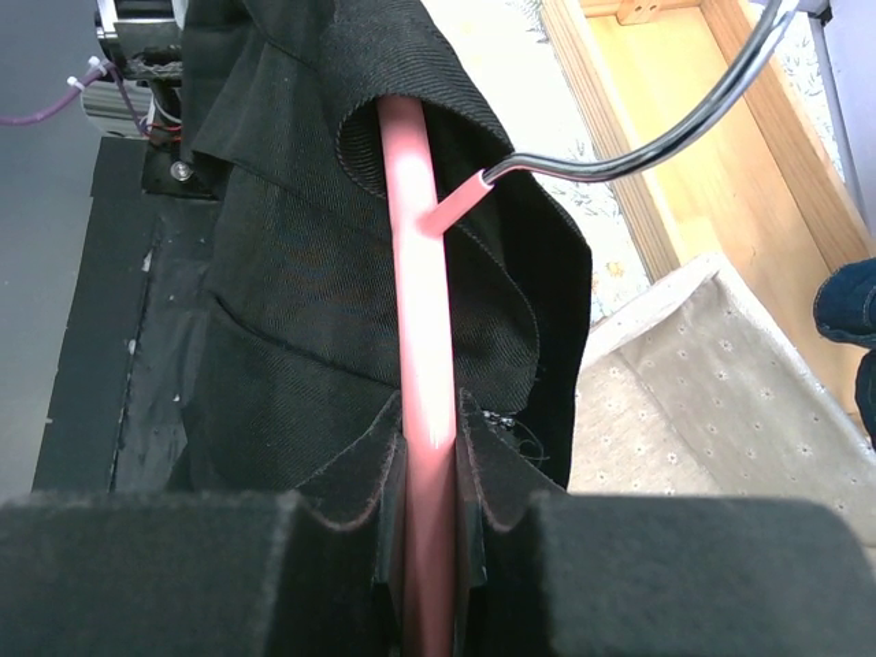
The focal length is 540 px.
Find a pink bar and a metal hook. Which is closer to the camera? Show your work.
Pink bar: pixel (420, 267), depth ≈ 11.4 cm
Metal hook: pixel (771, 28), depth ≈ 8.4 cm
Compare the depths: 8.4 < 11.4
Closer to the camera: metal hook
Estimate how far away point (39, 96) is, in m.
0.50
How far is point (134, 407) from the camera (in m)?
0.44
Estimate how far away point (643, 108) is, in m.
0.62
